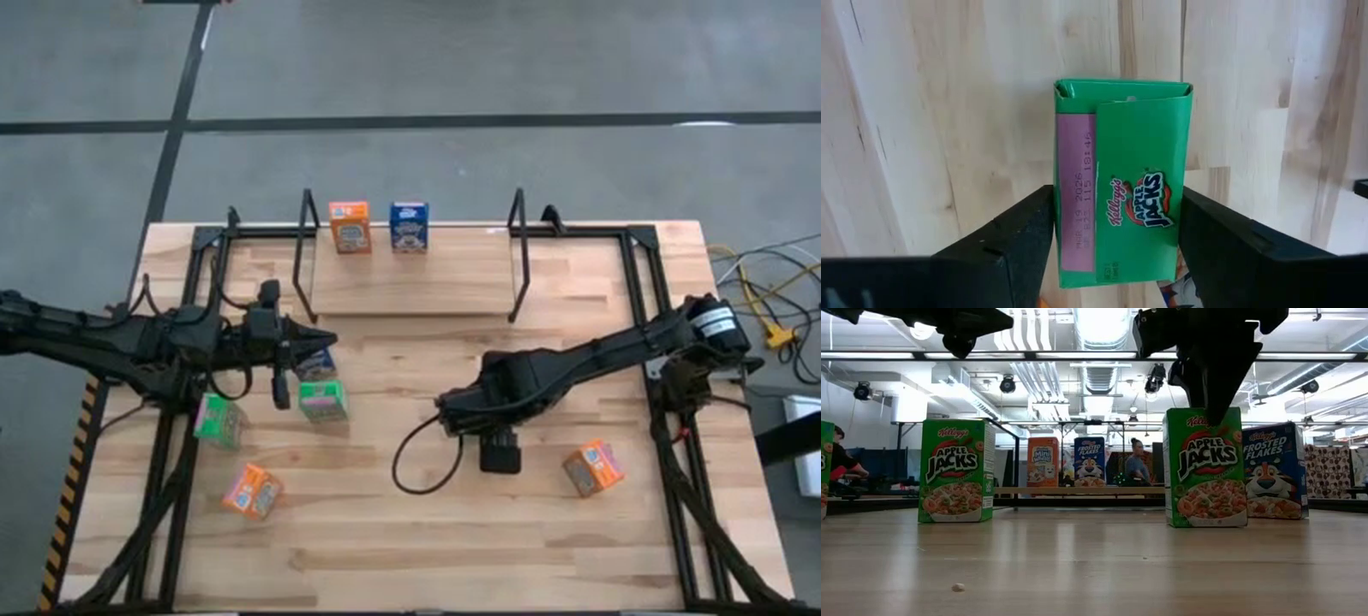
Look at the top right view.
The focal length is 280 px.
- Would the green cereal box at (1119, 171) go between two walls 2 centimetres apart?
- no
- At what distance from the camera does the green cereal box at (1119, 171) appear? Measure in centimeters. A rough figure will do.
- approximately 9 centimetres
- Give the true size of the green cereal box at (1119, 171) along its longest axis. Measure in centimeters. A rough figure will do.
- approximately 7 centimetres
